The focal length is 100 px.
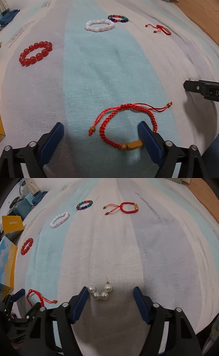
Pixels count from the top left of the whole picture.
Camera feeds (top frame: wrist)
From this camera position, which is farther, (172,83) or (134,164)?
(172,83)

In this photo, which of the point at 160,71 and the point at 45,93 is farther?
the point at 160,71

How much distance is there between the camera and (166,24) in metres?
0.318

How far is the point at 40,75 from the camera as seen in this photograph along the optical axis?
13.2cm

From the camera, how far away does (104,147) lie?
94mm

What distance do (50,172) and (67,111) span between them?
0.265 feet

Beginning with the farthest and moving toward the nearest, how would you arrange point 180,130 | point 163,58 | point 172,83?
point 163,58 → point 172,83 → point 180,130

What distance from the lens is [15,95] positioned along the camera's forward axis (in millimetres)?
110

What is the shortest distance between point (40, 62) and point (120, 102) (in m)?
0.154

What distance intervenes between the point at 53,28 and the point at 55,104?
235mm

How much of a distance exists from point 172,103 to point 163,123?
0.037m

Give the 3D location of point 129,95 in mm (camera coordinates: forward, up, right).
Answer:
(128, -8, 26)

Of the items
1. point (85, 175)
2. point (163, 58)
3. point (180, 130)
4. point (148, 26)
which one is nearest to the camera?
point (85, 175)

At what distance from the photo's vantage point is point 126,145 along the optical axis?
95 mm

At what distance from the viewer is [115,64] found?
5.99 inches

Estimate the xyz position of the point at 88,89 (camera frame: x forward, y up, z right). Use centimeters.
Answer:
(12.7, -0.1, -2.6)

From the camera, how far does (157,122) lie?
0.370ft

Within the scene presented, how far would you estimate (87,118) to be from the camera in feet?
0.356

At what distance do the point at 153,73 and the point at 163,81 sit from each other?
0.85 inches

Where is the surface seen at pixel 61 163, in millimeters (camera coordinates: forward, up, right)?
(79, -81, -51)

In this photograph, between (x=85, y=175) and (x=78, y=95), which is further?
(x=78, y=95)

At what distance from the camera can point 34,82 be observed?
124mm

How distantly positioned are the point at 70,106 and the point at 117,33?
182mm
